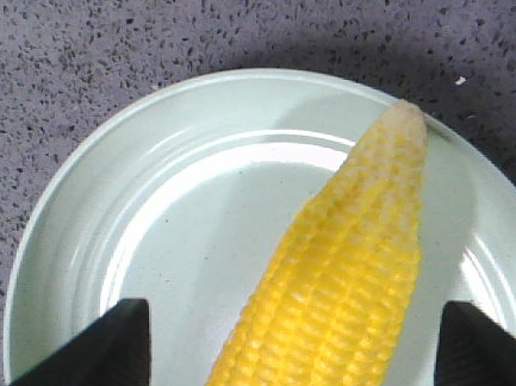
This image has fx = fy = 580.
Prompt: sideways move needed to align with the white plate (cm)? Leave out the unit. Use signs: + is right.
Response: -4.5

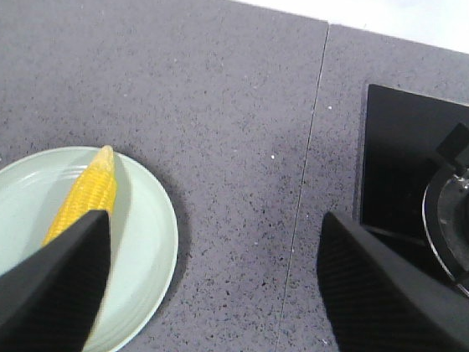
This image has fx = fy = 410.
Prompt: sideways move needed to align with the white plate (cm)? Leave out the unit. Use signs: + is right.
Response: -19.3

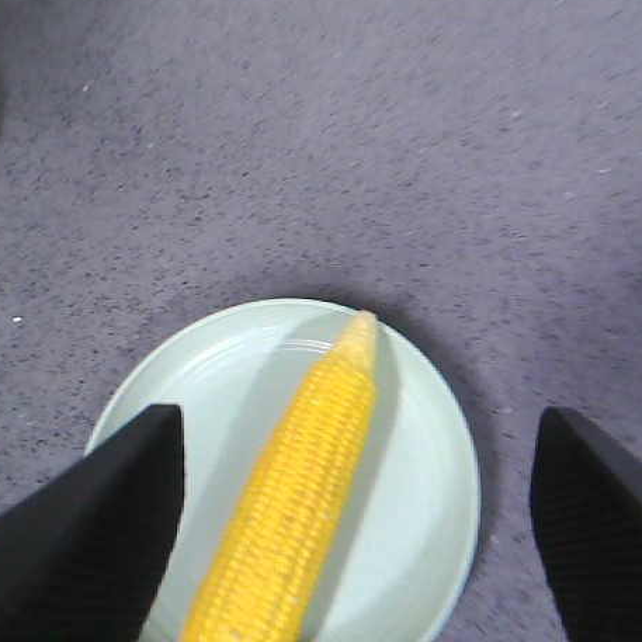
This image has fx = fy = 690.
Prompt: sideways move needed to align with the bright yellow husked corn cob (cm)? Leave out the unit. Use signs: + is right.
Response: -4.5

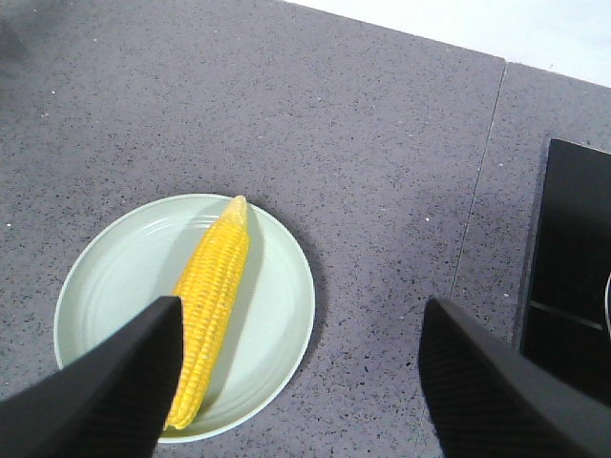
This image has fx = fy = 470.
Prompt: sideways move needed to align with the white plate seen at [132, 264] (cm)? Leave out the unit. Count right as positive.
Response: -14.3

